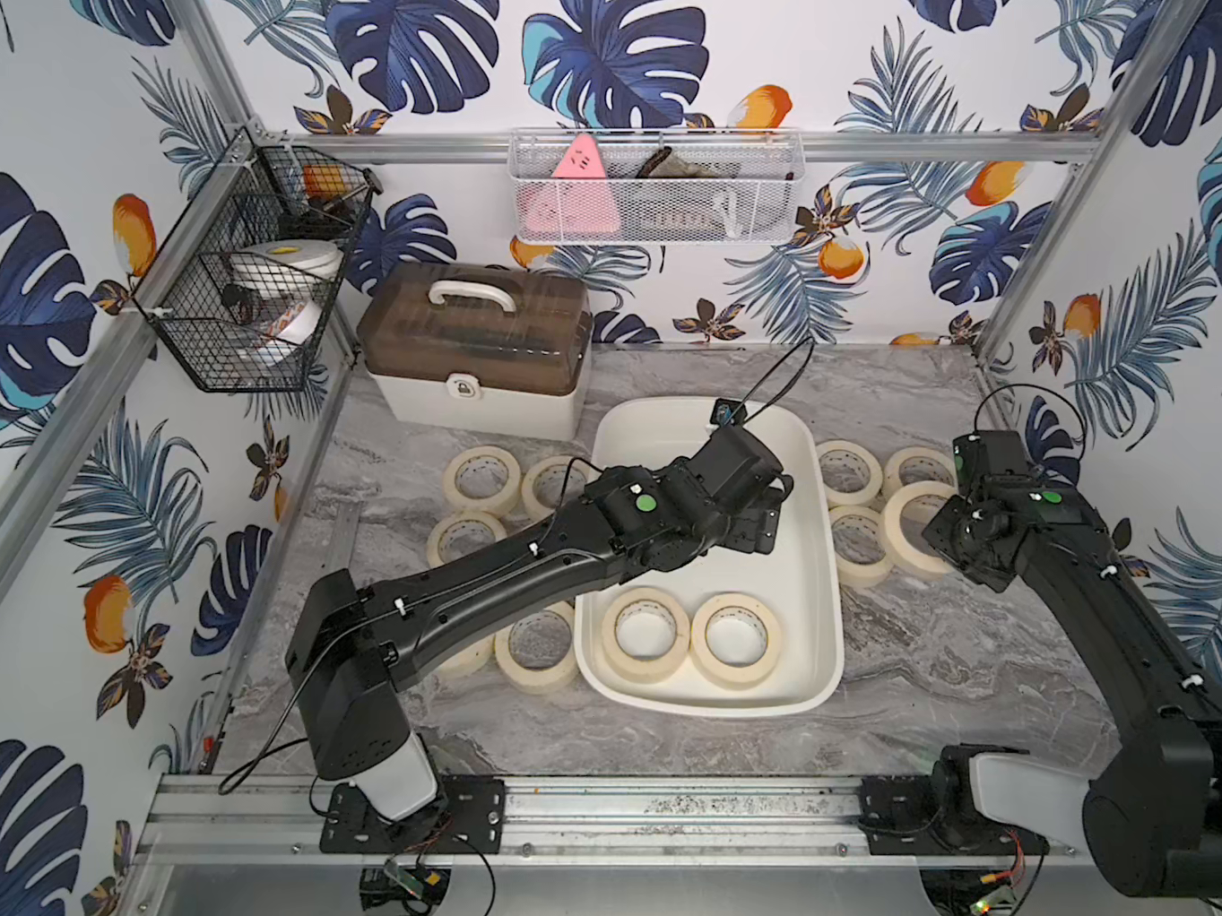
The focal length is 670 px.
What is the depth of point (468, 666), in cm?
84.6
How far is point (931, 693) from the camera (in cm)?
85.1
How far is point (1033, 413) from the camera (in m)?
1.14
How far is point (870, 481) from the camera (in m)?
1.01
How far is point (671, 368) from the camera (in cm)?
121.2
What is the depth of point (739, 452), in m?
0.54
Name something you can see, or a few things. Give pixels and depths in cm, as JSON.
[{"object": "brown lidded storage case", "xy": [506, 353], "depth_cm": 100.9}]
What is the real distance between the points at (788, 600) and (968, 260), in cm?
65.3
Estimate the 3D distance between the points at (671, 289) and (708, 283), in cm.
6.5
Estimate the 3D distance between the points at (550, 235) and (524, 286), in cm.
11.6
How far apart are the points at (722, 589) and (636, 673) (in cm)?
17.3
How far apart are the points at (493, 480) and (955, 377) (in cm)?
82.1
